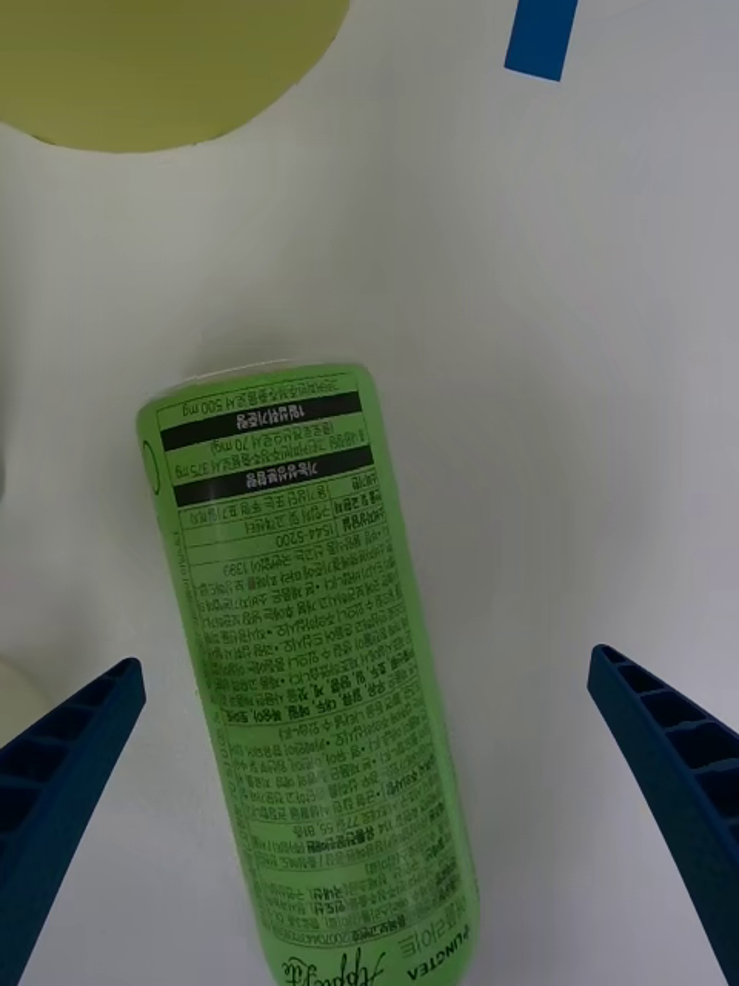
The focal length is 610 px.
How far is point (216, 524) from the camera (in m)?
0.135
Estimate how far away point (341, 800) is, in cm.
13.7
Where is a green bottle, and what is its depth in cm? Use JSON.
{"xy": [284, 532], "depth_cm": 13.4}
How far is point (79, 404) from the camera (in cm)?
19.4
